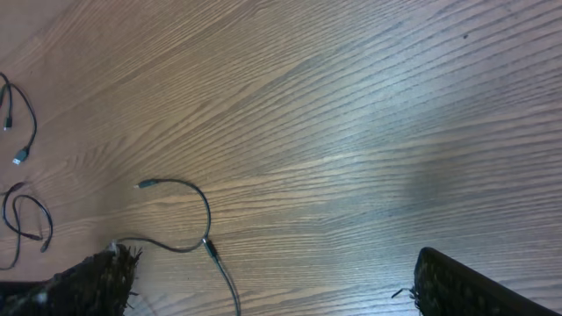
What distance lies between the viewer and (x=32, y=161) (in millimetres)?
614

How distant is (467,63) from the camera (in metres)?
0.28

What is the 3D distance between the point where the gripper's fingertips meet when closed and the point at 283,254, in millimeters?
310

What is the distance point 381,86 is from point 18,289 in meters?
0.48

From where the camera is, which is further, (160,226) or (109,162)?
(109,162)

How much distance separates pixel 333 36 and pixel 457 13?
4.84 inches

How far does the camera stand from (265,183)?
0.39 m

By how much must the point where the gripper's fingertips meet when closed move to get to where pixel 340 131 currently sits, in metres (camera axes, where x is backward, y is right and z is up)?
(-0.242, 0.073, 0.065)

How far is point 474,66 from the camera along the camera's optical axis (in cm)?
27.6

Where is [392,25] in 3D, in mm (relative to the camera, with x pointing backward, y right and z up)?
(-301, 122, 139)

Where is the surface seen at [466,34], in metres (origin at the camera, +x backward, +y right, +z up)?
(-0.275, 0.184, 0.119)

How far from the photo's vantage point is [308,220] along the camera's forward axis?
14.44 inches

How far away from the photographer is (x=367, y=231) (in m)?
0.34

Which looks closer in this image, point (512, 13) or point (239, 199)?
point (512, 13)

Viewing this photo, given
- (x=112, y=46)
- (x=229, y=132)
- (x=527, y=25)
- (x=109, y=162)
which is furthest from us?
(x=109, y=162)

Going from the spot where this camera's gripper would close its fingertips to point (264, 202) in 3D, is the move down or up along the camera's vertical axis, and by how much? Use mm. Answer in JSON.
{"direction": "down", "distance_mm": 27}

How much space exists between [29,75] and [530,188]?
0.84 metres

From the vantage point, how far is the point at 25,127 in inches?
24.06

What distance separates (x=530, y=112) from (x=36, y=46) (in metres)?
0.79

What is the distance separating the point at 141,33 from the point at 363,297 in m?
0.50

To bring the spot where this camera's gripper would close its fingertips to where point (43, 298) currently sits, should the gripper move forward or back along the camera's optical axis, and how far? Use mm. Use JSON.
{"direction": "back", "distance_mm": 34}

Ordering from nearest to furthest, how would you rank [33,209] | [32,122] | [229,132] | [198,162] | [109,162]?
[229,132] → [198,162] → [109,162] → [32,122] → [33,209]

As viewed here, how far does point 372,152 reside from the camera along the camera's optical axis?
324 mm

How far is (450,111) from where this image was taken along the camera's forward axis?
0.946 feet

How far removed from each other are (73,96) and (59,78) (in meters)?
0.05

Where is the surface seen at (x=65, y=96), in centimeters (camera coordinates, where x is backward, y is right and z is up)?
(-54.2, -40.9, 11.7)

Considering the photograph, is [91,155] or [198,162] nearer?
[198,162]
